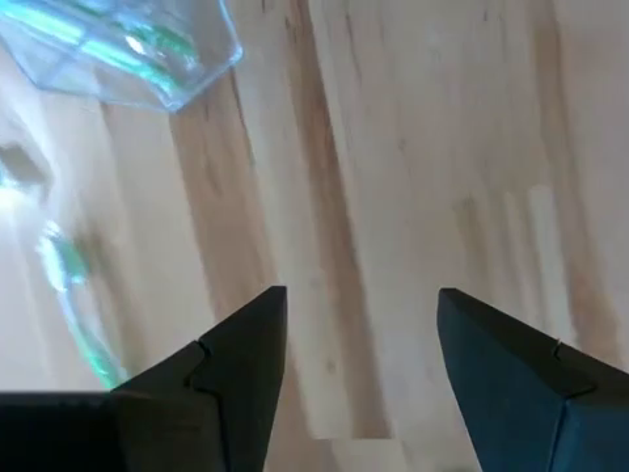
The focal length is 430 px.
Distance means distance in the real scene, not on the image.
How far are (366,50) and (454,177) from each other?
7.0 cm

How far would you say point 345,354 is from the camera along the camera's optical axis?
21.6cm

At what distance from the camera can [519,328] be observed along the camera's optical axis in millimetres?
79

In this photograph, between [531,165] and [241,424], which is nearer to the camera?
[241,424]

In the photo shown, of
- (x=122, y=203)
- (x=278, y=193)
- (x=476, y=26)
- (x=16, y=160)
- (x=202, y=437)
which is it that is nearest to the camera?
(x=202, y=437)

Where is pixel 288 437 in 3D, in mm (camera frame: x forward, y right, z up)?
(234, -14, -111)

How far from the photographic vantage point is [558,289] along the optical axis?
0.18m

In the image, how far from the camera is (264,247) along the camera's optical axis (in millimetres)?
223

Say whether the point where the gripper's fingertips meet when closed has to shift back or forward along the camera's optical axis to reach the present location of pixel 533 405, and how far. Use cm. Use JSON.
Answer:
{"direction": "back", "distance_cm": 4.5}

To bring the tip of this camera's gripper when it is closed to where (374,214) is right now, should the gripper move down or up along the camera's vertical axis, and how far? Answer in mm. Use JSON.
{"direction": "up", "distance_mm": 30}

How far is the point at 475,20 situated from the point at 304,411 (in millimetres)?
205

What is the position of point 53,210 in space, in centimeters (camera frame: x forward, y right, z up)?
(26.9, -16.5, 1.6)

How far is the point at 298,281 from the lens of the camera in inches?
8.63

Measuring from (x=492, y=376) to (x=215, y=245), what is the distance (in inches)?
7.10

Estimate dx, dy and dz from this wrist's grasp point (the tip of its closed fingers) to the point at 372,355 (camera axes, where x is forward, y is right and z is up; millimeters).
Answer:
(102, 17, -40)

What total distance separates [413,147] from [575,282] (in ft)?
0.30

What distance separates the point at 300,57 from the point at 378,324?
0.441ft

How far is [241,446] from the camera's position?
0.230 feet

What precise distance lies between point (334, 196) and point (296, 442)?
137mm

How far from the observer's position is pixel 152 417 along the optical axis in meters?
0.04

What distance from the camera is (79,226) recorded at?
26.3cm

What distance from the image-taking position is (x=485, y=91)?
178 millimetres

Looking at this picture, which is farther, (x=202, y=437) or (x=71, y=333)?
(x=71, y=333)

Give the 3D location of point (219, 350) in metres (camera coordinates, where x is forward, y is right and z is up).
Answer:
(0.071, -0.016, -0.019)

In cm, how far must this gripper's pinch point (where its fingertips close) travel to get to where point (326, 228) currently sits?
10.4

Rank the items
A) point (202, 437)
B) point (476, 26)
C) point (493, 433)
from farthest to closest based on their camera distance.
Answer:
point (476, 26), point (493, 433), point (202, 437)
